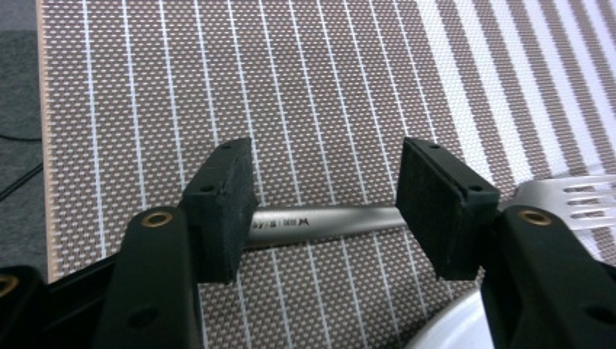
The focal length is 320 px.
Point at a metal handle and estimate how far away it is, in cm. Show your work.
Pixel: (285, 226)
Edge pixels: (325, 207), (326, 238)
Apparent span = √((326 - 325)² + (238 - 207)²) = 31 px
True span ≈ 1.1 cm
Distance from the camera = focal length · true span / apparent span = 320 · 1.1 / 31 = 11.4 cm
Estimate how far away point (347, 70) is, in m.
0.132
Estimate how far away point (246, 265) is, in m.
0.105
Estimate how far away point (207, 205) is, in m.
0.070
